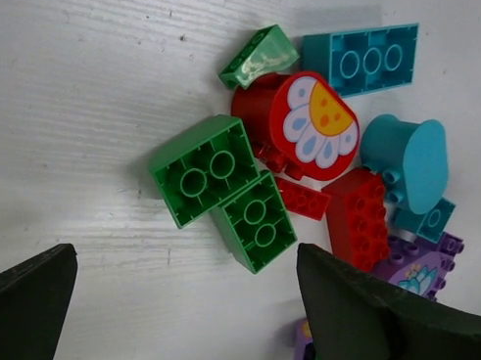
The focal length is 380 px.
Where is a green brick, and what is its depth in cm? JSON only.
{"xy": [206, 164], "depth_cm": 17.2}
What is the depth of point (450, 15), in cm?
24.4
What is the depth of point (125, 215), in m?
0.184
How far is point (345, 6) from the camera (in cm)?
20.4
